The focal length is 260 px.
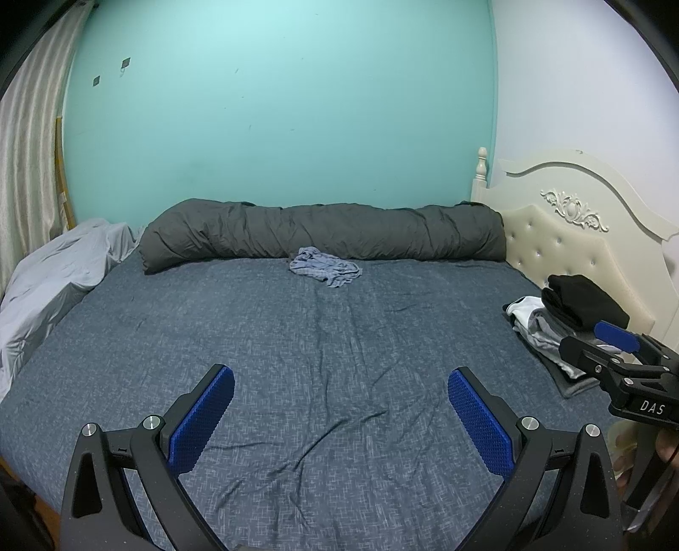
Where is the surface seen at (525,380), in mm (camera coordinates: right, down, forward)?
(485, 241, 533)

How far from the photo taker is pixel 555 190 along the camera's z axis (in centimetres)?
75.5

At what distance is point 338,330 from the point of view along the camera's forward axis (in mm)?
725

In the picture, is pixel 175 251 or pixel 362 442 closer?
pixel 362 442

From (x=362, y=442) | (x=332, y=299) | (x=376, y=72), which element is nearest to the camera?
(x=362, y=442)

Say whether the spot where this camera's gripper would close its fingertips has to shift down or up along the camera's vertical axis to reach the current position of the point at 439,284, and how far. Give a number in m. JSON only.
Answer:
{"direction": "up", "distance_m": 0.053}

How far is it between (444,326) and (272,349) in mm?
507

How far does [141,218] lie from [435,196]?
5.764ft

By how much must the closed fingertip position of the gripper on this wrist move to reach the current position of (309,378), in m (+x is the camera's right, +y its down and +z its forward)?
(-0.071, 0.169, 0.439)

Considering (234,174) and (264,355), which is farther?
(234,174)

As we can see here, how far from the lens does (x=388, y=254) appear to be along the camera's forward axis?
1117 mm

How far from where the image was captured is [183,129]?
101.5cm

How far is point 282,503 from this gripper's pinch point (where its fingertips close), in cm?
37.4

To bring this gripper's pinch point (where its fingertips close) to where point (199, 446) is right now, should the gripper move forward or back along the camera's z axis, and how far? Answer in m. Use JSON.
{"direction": "back", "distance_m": 0.058}

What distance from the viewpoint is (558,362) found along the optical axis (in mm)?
481

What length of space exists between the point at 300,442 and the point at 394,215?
1038mm

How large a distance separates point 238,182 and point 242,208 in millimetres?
224

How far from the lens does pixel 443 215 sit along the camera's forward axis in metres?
1.151

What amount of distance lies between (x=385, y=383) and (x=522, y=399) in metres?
0.354

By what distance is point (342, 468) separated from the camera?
385 millimetres

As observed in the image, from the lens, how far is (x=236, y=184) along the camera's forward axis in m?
1.218

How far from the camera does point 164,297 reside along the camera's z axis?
0.775 m

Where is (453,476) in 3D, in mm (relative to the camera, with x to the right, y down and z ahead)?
(204, 340, 352)

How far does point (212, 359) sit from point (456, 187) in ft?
4.867

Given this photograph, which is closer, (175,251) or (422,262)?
(175,251)

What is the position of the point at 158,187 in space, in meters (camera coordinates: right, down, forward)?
(-1.032, -0.576, 1.135)

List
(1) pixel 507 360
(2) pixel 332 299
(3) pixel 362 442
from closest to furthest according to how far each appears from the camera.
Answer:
1. (3) pixel 362 442
2. (1) pixel 507 360
3. (2) pixel 332 299
